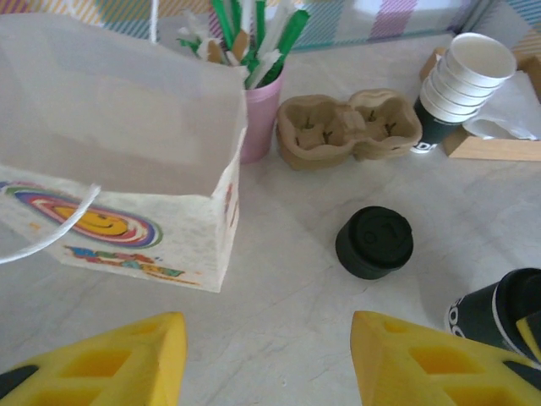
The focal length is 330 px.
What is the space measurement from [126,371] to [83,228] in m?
0.267

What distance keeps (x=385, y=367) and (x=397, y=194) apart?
50.1 centimetres

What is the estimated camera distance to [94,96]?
1.045 ft

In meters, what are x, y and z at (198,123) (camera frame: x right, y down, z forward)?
(-0.065, -0.078, 0.319)

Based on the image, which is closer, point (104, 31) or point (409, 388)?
point (409, 388)

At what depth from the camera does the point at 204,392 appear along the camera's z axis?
379 millimetres

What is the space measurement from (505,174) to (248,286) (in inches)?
19.18

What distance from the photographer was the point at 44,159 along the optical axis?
14.00 inches

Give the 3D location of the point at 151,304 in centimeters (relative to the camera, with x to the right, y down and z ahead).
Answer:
(-14.4, 12.7, 41.6)

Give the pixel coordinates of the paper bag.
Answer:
(127,161)

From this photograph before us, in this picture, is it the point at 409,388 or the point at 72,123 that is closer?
the point at 409,388

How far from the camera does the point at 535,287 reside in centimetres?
29.8

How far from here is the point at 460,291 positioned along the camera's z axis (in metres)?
0.467

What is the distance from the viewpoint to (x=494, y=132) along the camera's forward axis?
20.54 inches

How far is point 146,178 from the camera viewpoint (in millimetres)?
432

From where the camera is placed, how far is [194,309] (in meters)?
0.419

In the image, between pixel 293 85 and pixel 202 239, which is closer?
pixel 202 239

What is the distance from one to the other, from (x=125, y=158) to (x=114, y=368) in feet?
1.205
